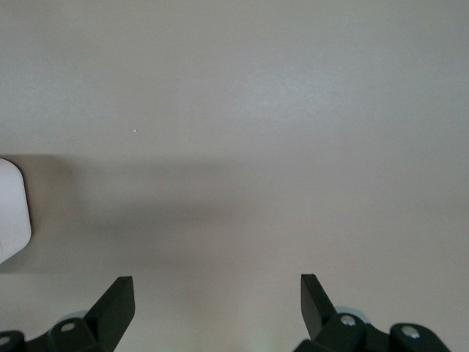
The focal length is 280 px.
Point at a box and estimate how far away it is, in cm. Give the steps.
Location: (11, 213)
Edges: (16, 166), (16, 253)
Size in pixels = 253 - 166 = 87 px
Actual size ≈ 17.0 cm
Depth = focal length * actual size / size in pixels = 280 * 17.0 / 87 = 54.7 cm
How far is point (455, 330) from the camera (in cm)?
61.1
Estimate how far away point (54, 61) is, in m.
0.535
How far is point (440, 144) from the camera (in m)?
0.541
